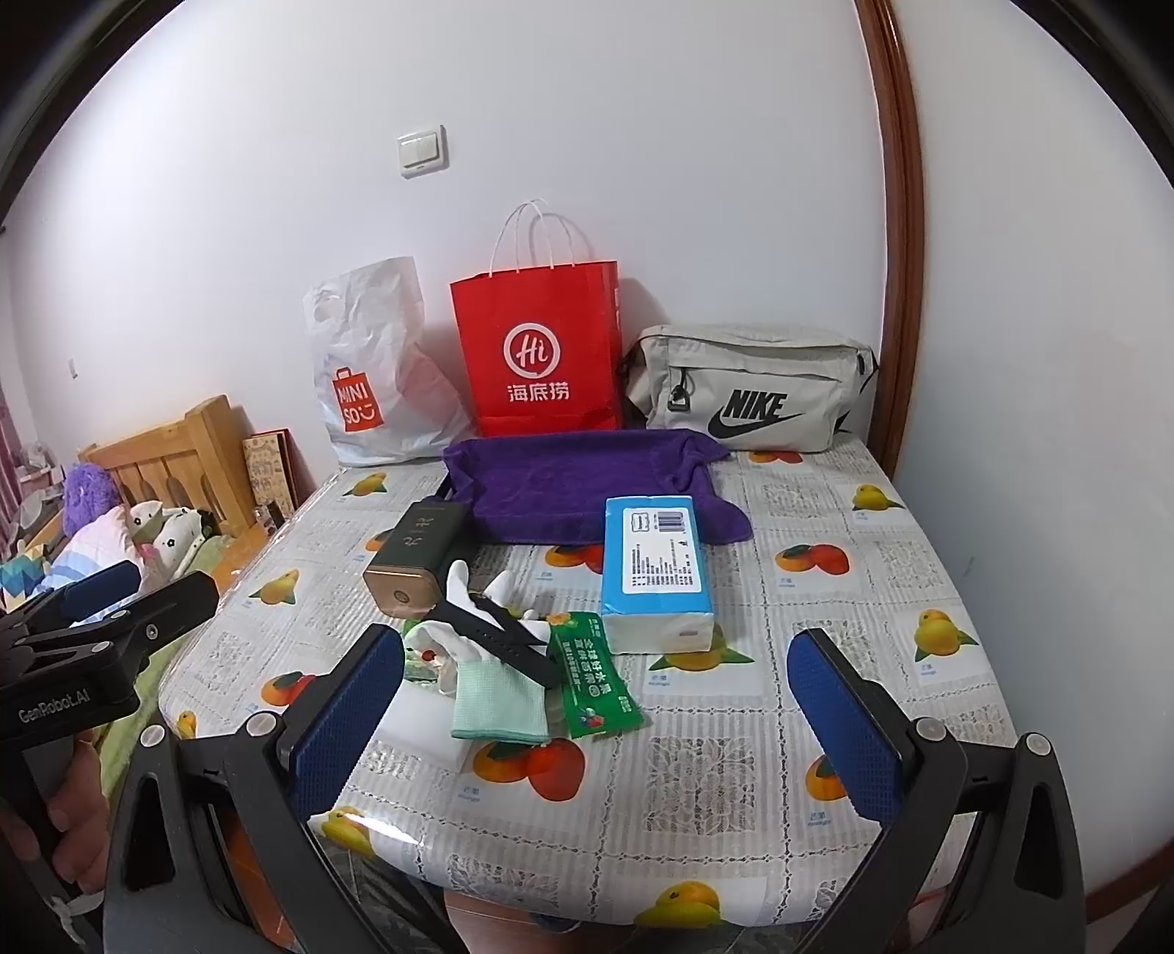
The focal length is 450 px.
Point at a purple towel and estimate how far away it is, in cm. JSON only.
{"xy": [580, 485], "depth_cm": 59.9}
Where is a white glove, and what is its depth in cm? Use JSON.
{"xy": [469, 610], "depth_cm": 34.7}
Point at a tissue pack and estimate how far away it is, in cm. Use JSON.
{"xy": [656, 573], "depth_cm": 37.1}
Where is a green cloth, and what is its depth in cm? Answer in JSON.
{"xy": [499, 701], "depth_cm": 29.4}
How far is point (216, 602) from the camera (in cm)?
12.4
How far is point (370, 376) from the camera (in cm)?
58.6
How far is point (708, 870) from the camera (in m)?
0.210
